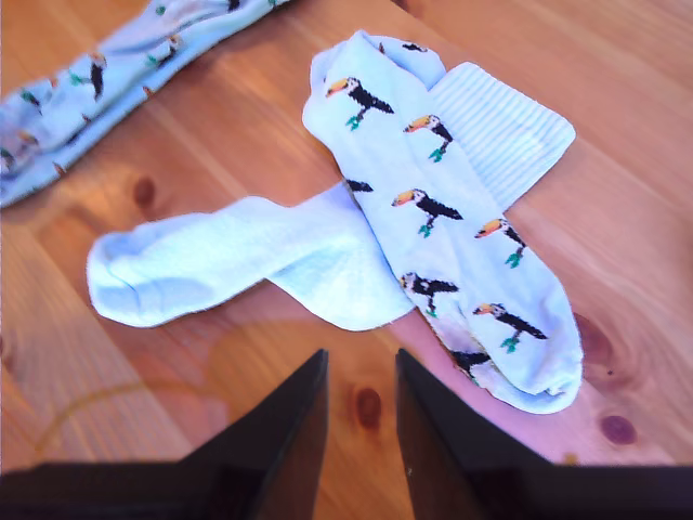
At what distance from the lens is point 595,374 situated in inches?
8.23

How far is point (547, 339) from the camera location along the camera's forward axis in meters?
0.197

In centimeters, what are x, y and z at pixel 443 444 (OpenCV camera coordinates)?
(1.5, 3.1, 8.4)

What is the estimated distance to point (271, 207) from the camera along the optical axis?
0.696ft

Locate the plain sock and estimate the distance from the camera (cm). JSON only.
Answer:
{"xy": [217, 261], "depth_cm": 20.6}

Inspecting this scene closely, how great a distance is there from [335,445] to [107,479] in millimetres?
160

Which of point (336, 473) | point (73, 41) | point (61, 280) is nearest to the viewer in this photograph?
point (336, 473)

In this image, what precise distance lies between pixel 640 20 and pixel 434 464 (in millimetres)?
289

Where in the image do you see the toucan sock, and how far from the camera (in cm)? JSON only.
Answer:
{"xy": [434, 206], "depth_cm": 21.9}

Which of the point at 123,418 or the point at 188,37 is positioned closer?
the point at 123,418

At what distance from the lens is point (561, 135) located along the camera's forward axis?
0.237 metres

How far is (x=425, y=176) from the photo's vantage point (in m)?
0.222

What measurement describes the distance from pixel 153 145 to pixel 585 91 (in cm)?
23.0

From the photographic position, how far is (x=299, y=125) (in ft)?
0.858

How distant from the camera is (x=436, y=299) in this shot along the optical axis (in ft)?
0.658

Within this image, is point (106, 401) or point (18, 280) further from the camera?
point (18, 280)

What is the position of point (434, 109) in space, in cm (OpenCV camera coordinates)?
(3.8, -7.2, 23.0)

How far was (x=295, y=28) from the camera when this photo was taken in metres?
0.285

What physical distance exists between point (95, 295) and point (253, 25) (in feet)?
0.588
